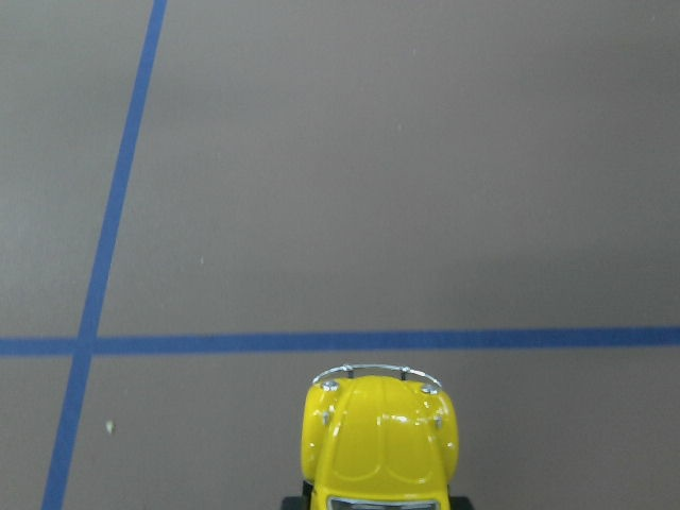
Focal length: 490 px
Input: I'd like the distance from the camera to the point at column 676, row 343.
Output: 0.25 meters, roughly.
Input: How far away does the point at column 104, row 392 sit from the point where this was shot?
Output: It's roughly 0.25 meters from the lens.
Input: 0.1 meters — is the point at column 608, row 248 closer than that to the camera?
Output: No.
Input: Range to the point at column 116, row 285?
Output: The camera is 0.27 meters from the point at column 116, row 285.
Input: How far is it from the point at column 676, row 343 over to the point at column 116, row 285?
Output: I get 0.30 meters.
